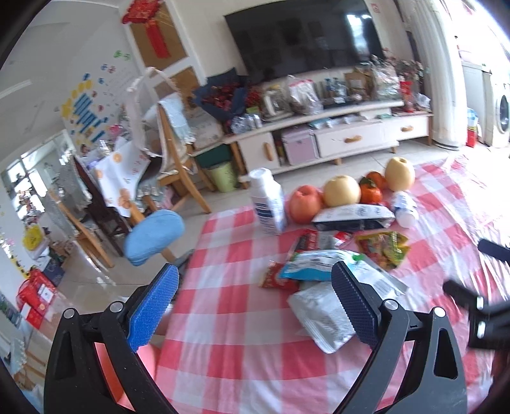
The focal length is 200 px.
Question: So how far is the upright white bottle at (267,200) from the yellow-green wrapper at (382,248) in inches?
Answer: roughly 8.5 inches

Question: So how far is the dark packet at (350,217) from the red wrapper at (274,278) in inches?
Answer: roughly 6.3 inches

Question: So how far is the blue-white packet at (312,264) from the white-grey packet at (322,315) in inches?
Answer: roughly 2.9 inches

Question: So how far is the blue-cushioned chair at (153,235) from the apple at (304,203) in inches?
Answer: roughly 21.8 inches

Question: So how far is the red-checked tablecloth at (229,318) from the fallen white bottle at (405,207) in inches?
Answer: roughly 14.5 inches

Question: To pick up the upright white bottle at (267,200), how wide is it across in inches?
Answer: roughly 2.4 inches

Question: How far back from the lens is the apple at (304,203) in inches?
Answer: roughly 14.6 inches

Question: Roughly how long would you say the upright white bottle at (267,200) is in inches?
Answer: roughly 5.5 inches

